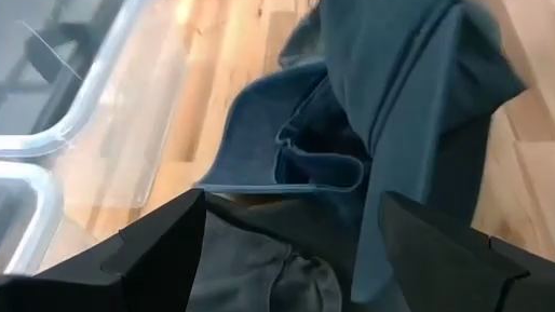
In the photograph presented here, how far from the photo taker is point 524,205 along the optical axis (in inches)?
12.00

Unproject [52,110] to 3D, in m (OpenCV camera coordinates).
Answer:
(-0.273, -0.055, 0.411)

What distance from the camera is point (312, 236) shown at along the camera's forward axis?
0.924 feet

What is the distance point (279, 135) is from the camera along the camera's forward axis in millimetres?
331

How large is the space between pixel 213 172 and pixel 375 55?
0.216 m

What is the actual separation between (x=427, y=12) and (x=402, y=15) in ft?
0.037

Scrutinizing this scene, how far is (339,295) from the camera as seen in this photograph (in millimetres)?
265

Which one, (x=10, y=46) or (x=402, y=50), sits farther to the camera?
(x=10, y=46)

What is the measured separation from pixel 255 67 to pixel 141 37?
14.8 centimetres

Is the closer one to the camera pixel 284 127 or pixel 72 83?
pixel 284 127

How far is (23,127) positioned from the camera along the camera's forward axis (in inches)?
14.87

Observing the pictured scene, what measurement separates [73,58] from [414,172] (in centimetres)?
45.5

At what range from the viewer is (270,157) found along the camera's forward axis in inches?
12.84

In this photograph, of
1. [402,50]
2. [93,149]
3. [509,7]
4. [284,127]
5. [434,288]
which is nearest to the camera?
[434,288]

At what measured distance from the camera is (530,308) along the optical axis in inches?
2.22

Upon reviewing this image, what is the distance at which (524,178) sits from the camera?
317 millimetres

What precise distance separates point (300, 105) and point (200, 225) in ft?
0.859

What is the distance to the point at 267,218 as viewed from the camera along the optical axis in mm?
289

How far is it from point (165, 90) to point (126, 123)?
0.287 feet

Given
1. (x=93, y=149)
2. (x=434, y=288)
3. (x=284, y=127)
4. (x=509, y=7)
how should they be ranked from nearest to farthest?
1. (x=434, y=288)
2. (x=93, y=149)
3. (x=284, y=127)
4. (x=509, y=7)

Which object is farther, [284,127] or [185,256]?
[284,127]

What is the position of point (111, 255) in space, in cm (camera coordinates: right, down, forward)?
(-3.0, 1.8, 6.3)

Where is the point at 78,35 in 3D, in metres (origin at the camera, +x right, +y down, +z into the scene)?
(-0.256, -0.155, 0.434)
